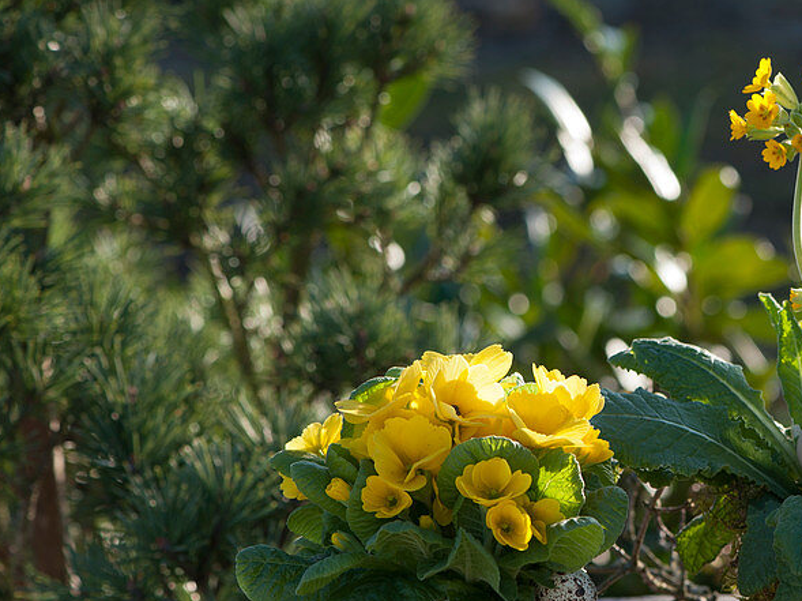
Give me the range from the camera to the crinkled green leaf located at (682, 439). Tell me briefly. Estimated at 910 mm.
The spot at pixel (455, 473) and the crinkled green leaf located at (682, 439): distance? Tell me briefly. Looks like 118 mm.
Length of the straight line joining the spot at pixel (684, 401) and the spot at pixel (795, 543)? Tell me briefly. Roughly 127 mm.
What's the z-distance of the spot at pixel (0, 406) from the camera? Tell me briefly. Depth: 1181 mm.
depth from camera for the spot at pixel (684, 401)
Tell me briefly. Approximately 951 mm.
